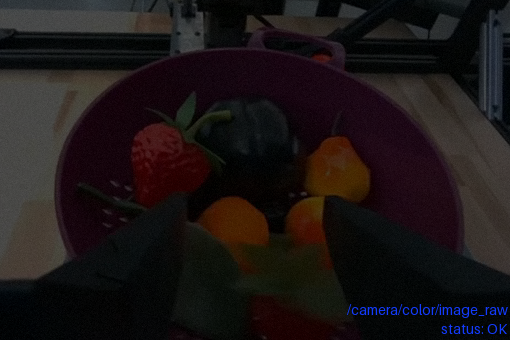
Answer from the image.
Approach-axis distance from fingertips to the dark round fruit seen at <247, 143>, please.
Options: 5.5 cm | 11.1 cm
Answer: 5.5 cm
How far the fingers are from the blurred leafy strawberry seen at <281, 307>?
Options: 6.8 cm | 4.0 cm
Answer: 4.0 cm
